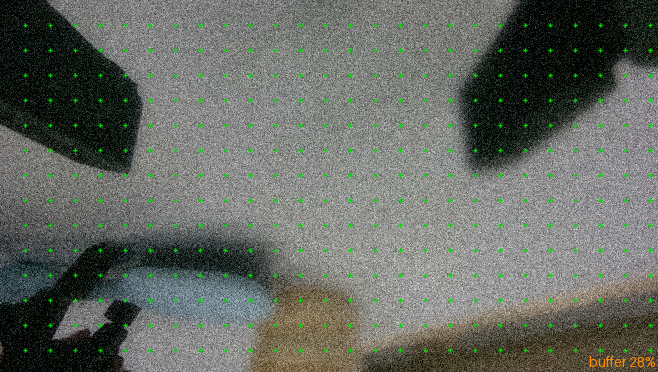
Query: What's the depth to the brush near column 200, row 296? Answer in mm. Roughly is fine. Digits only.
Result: 241
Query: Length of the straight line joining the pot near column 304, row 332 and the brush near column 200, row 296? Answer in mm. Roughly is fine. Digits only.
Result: 94
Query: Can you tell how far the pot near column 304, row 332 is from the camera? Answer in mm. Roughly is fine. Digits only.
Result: 284
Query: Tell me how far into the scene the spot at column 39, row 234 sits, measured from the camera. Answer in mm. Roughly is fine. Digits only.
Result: 257
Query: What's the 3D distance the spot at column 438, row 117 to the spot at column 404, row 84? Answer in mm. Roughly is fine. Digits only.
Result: 27
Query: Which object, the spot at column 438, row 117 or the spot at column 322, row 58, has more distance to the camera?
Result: spot at column 438, row 117
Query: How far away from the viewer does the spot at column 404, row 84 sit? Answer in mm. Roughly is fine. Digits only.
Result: 159
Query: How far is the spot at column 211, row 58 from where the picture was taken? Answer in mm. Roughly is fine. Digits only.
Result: 150
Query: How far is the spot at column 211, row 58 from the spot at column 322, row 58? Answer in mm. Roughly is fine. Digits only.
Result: 49
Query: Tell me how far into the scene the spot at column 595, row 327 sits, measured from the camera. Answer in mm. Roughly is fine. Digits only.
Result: 1316
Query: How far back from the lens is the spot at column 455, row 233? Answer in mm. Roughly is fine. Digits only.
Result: 249
